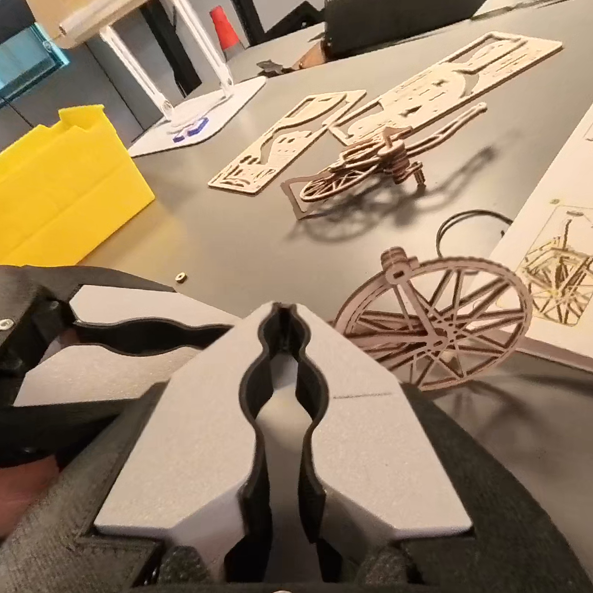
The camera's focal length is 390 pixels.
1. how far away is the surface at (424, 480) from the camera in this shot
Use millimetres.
69 mm
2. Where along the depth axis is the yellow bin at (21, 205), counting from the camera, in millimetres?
388 mm
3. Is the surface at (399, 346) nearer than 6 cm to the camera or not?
no
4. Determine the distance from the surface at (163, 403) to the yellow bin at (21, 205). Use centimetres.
39.9 cm
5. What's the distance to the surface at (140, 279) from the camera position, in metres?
0.170 m
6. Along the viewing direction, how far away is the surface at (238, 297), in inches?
10.7 in
